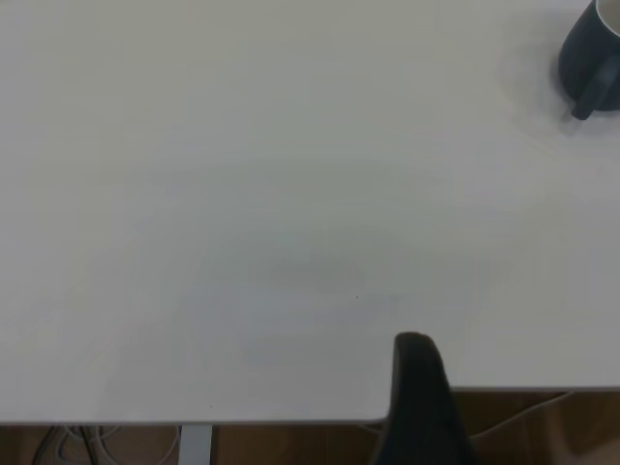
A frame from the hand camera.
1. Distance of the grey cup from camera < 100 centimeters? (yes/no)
yes
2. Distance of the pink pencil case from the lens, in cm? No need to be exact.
I can't spot any pink pencil case.
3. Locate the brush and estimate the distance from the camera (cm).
I can't find the brush in this picture.
